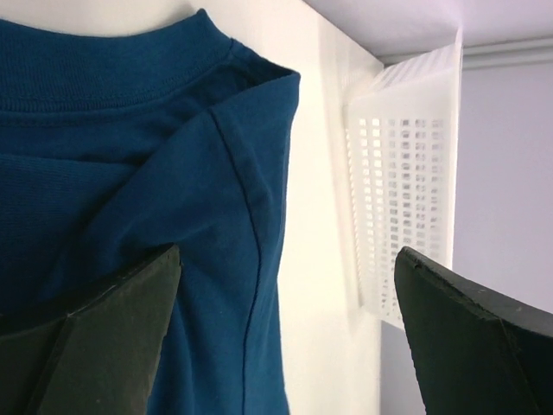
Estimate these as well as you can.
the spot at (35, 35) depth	10.3 cm
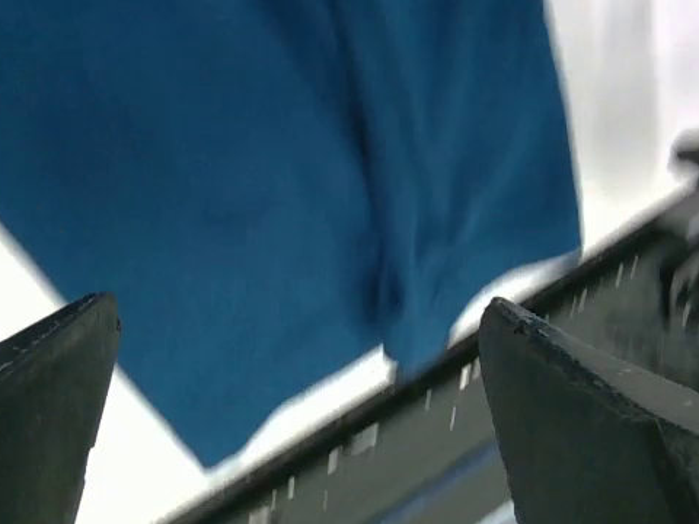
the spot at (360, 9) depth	20.2 cm
